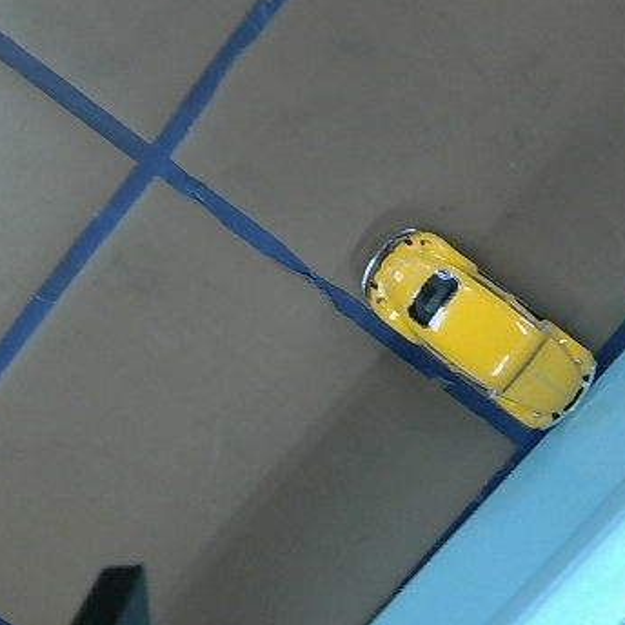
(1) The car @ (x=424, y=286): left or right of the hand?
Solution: Right
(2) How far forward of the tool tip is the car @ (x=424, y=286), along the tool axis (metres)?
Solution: Approximately 0.229 m
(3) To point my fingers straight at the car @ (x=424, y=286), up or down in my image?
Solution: Up
